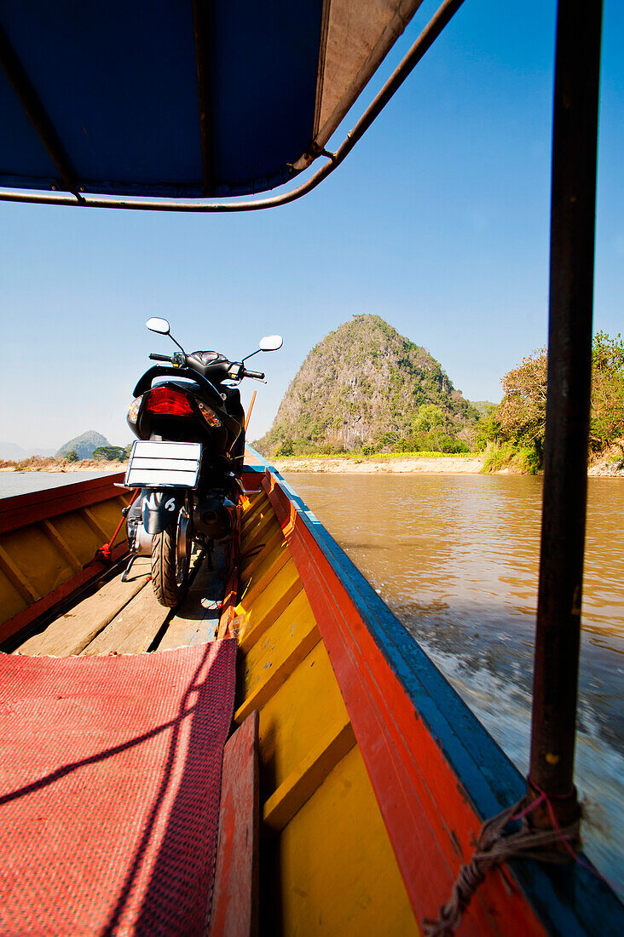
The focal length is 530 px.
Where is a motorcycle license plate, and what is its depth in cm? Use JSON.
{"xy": [164, 465], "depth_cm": 172.5}
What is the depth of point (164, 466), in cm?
172.5
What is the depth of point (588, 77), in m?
1.129
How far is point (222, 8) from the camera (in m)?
1.430
